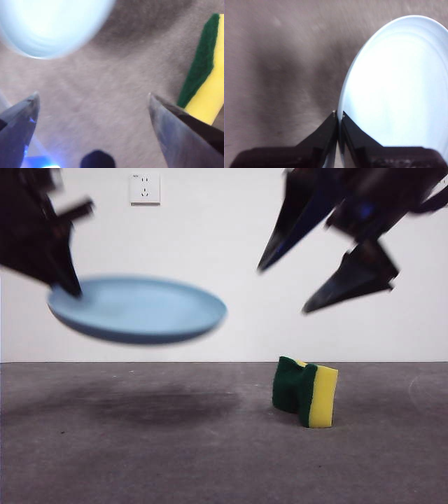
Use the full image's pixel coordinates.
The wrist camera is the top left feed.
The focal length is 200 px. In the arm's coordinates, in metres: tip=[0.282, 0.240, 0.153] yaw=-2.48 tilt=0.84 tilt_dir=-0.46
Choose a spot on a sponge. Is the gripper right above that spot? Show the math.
Sponge: at (210, 73)
Going straight down, the gripper lands at: (143, 117)
Error right in the image ≈ 0.076 m
Error up in the image ≈ 0.029 m
Image right, in the arm's axes = (cos(yaw), sin(yaw)) = (cos(-2.48), sin(-2.48)) = (-0.789, -0.614)
Image up, in the arm's axes = (-sin(yaw), cos(yaw)) = (0.614, -0.789)
Move = error right * image right + error up * image up = 0.076 * (-0.789, -0.614) + 0.029 * (0.614, -0.789) = (-0.042, -0.070) m
Goal = tip + move = (0.282, 0.240) + (-0.042, -0.070) = (0.240, 0.170) m
Length of the move = sqrt((-0.042)^2 + (-0.070)^2) = 0.082 m
Lined up (within 0.02 m)? 0.082 >= 0.02, so no
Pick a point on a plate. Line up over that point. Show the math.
Plate: at (55, 1)
Going straight down, the gripper lands at: (143, 117)
Error right in the image ≈ -0.070 m
Error up in the image ≈ 0.124 m
Image right, in the arm's axes = (cos(yaw), sin(yaw)) = (cos(-2.48), sin(-2.48)) = (-0.789, -0.614)
Image up, in the arm's axes = (-sin(yaw), cos(yaw)) = (0.614, -0.789)
Move = error right * image right + error up * image up = -0.070 * (-0.789, -0.614) + 0.124 * (0.614, -0.789) = (0.131, -0.055) m
Goal = tip + move = (0.282, 0.240) + (0.131, -0.055) = (0.413, 0.185) m
Length of the move = sqrt(0.131^2 + (-0.055)^2) = 0.142 m
Lined up already (within 0.02 m)? 0.142 >= 0.02, so no
